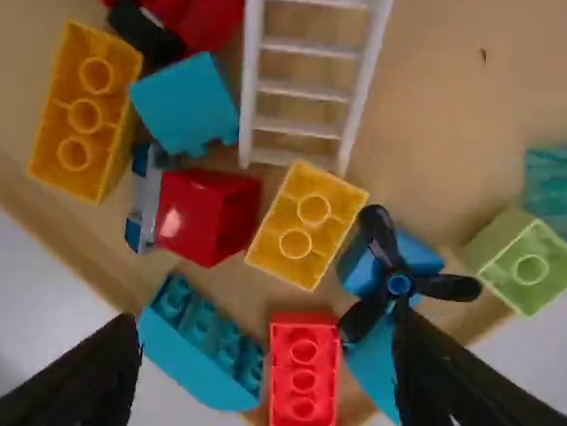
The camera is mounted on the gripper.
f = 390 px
remaining TCP advance to the tray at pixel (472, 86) in m? Number only. Answer: 0.092
remaining TCP advance to the yellow block at pixel (316, 206) in m? Number only. Answer: 0.065
Do I correct left or right to get aligned with the yellow block at pixel (316, 206)? Answer: right
Please report the left/right offset of the tray from the gripper. Answer in m. Number only. Positive means right. Answer: 0.086
